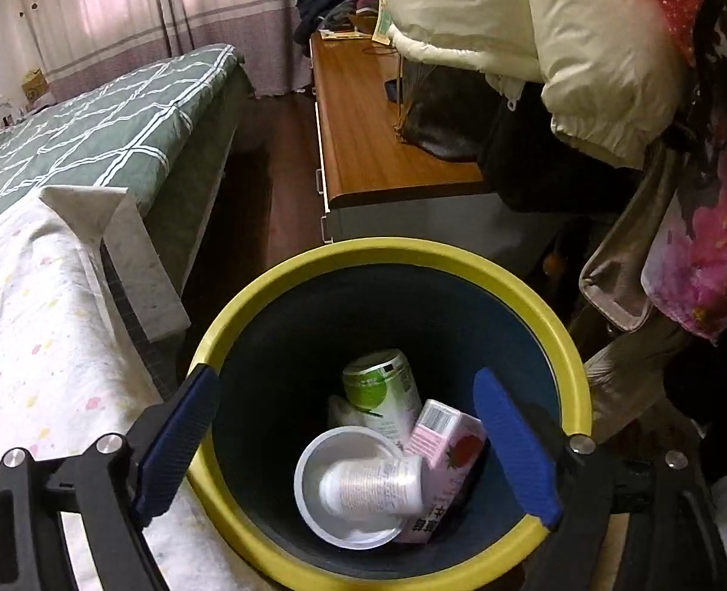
Depth reading at the white bowl at (325, 516)? Tell me briefly. -> Looks like 23.2 cm.
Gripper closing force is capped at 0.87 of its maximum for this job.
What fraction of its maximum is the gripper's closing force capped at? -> It is capped at 0.87 of its maximum.
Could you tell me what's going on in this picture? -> A gripper with blue pads is held over a dark bin with a yellow rim containing a can, a carton and white containers, in a bedroom with a bed and a wooden-topped cabinet.
How far is the pink strawberry milk carton at (445, 450) from the white bowl at (325, 516)? Tell me briefly. -> Just about 10.3 cm.
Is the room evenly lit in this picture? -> No, the curtained window area is bright while the floor and the right side are quite dark.
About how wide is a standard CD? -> About 12 centimetres
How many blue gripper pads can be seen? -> Two
